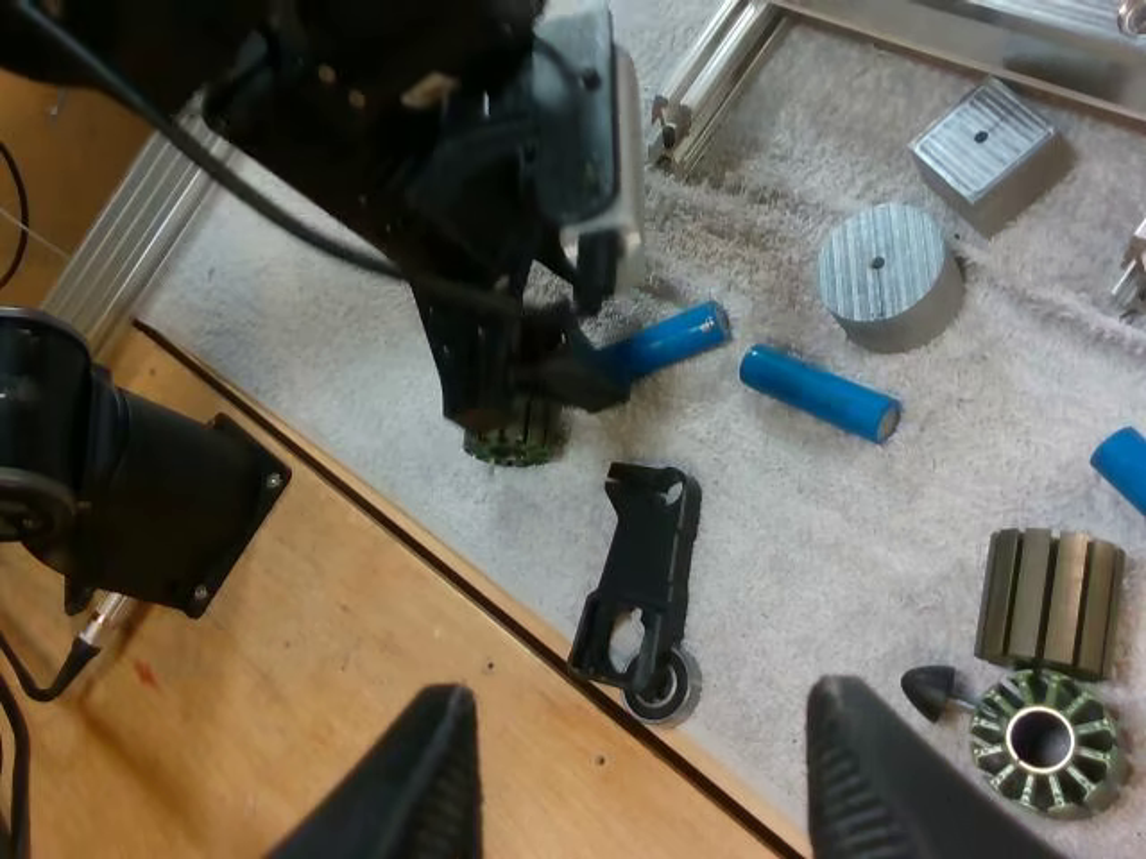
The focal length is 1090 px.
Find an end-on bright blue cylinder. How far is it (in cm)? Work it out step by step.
Location: (699, 330)
Opposite edges: (616, 365), (727, 317)
Span in the image = sqrt((727 - 616)^2 + (365 - 317)^2) = 121 px
Actual span ≈ 5.3 cm
Distance = focal length * actual span / span in the image = 1090 * 5.3 / 121 = 47.7 cm
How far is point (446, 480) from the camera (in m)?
0.52
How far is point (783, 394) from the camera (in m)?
0.43
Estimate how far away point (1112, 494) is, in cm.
36.9
